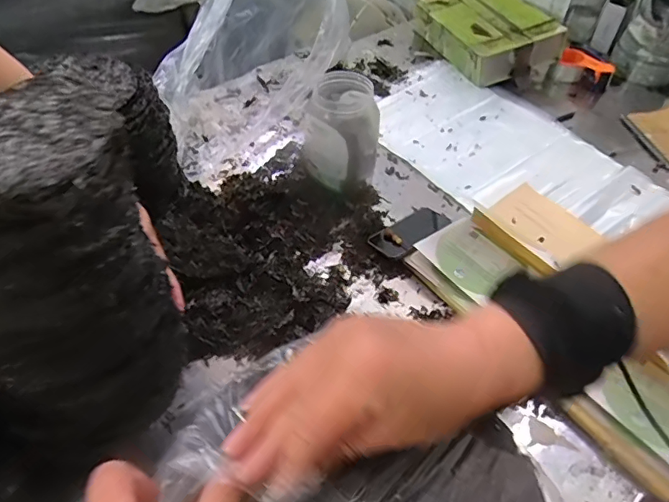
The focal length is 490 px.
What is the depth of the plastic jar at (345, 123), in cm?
96.1
